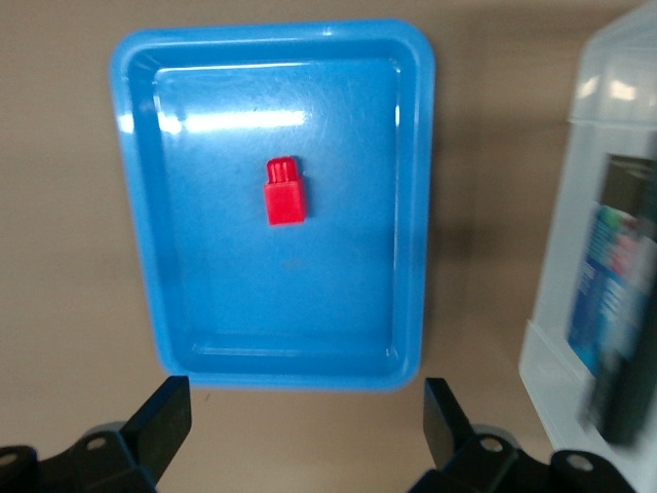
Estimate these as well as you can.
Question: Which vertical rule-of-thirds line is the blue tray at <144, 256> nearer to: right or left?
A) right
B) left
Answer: B)

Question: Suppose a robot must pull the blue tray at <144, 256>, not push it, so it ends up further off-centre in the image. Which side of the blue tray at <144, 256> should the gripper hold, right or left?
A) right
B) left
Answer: B)

